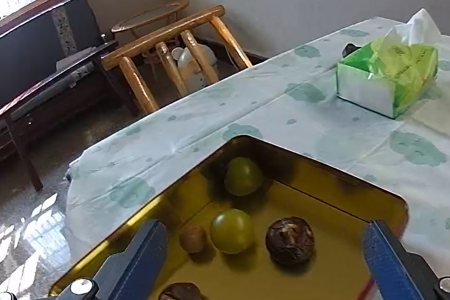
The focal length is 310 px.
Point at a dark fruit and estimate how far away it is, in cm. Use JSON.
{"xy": [290, 238], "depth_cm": 22.0}
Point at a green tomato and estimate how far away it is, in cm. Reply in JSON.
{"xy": [231, 227], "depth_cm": 23.3}
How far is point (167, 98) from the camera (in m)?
1.92
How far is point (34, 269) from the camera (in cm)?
95.8
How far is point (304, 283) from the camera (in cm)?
21.3
